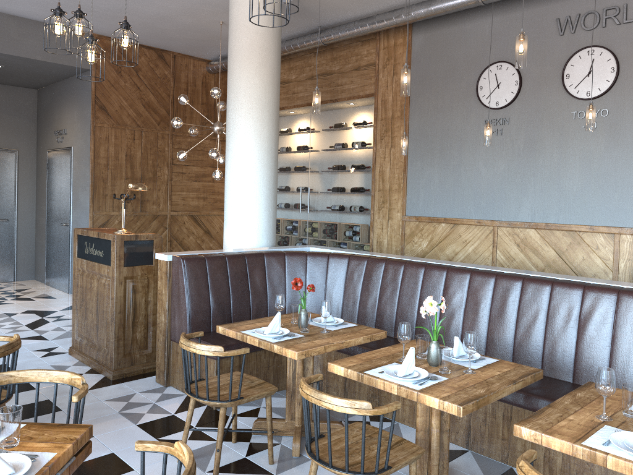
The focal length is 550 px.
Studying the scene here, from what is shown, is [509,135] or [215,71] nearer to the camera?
[509,135]

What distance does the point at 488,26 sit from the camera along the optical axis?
21.6 feet

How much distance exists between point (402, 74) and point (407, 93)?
160mm

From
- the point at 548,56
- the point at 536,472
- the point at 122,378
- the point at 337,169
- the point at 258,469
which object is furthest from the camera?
the point at 337,169

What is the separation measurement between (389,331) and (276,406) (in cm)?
115

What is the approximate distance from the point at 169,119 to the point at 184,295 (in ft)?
17.6

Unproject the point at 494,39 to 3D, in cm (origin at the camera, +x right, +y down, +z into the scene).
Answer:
(212, -207, 651)

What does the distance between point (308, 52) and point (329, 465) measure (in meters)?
7.39

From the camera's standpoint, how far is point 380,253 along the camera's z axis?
5383 millimetres

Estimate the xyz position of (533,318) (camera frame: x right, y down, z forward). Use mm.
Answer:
(1534, 736, 3877)

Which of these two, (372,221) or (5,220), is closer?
(372,221)

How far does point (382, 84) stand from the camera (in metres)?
7.73

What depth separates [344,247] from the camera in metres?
8.31

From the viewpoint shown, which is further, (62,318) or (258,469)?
(62,318)

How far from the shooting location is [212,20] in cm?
754

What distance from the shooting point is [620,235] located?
5521 millimetres

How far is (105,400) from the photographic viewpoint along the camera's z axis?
4416 mm

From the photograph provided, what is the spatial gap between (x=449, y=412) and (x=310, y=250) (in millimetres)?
3485

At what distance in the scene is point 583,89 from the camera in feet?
18.9

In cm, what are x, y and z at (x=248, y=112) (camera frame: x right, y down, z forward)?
(-74, -109, 590)

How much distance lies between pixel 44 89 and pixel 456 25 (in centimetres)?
727

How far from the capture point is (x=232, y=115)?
5986mm

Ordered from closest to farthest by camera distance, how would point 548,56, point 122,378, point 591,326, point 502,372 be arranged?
point 502,372
point 591,326
point 122,378
point 548,56
